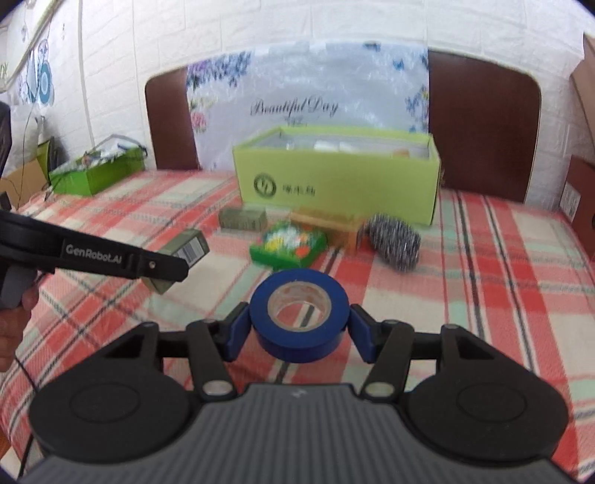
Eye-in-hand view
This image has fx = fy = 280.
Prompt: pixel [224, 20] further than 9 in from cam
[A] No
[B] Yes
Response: B

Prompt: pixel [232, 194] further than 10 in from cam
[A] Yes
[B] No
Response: A

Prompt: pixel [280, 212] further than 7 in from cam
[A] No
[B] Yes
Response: B

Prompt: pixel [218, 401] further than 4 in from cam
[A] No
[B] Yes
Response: A

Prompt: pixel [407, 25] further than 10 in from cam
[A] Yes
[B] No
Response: A

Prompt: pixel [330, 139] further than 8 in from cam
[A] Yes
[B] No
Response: A

